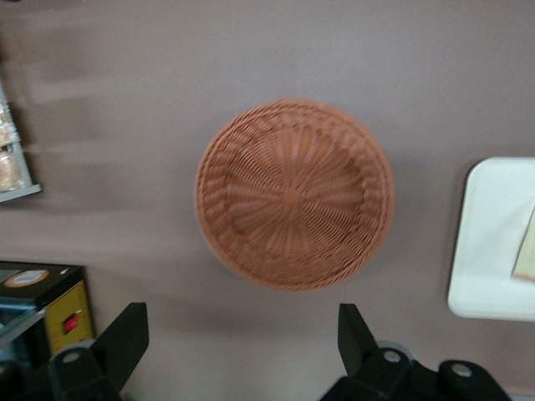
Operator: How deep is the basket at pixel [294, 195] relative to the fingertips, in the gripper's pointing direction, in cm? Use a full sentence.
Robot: Along the gripper's pointing direction, the basket at pixel [294, 195] lies ahead of the fingertips by 36.0 centimetres.
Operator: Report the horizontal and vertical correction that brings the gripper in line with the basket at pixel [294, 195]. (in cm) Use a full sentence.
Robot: In the wrist camera view, aligning the jaws with the basket at pixel [294, 195] takes a move of 5.4 centimetres right and 0.8 centimetres up.
